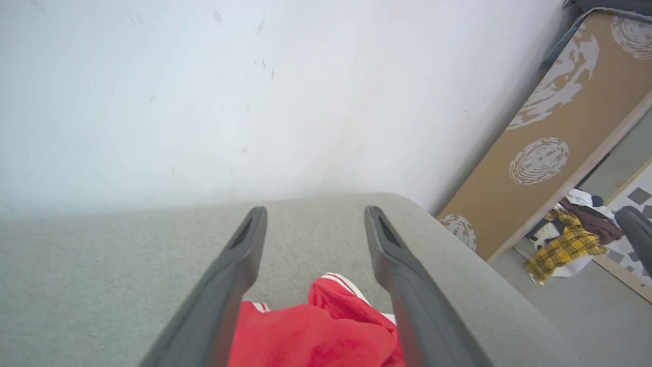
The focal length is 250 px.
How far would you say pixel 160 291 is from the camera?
26.6 centimetres

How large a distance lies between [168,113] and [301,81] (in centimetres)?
22.9

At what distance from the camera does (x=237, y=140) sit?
475mm

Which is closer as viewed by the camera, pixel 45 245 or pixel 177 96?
pixel 45 245

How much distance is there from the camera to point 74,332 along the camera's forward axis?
208mm

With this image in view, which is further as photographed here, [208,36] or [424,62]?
[424,62]

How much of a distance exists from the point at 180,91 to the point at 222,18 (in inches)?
4.96

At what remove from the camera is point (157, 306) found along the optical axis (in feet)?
0.825

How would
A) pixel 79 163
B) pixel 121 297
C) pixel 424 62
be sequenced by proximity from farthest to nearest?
pixel 424 62 → pixel 79 163 → pixel 121 297

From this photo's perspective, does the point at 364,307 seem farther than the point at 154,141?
No

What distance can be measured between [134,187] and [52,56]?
0.223 m

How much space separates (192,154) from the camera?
17.78 inches

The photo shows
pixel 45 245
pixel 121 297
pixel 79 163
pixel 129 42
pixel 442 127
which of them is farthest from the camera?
pixel 442 127

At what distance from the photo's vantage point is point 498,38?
61.9 cm

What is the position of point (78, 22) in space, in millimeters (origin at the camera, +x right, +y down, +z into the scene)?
(-305, -192, 293)

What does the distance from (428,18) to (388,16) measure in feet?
0.330

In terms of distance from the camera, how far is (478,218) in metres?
0.989

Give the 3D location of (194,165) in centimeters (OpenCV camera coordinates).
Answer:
(-24.1, -2.0, 46.6)

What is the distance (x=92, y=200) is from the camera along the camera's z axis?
1.375ft

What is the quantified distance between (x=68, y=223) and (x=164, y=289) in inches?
7.19

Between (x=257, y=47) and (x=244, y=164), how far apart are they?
220 mm

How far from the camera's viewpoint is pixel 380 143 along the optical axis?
647 millimetres

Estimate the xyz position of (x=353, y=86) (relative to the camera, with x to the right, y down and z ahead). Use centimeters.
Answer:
(5.9, -18.5, 51.7)
